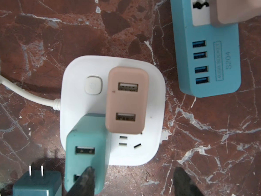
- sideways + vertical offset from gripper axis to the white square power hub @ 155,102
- right by 24 millimetres; up by 11 millimetres
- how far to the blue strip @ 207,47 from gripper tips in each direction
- right by 71 millimetres; up by 58 millimetres; forward by 75 millimetres
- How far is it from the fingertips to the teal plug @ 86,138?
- 35 millimetres
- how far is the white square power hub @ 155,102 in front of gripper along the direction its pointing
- 62 millimetres
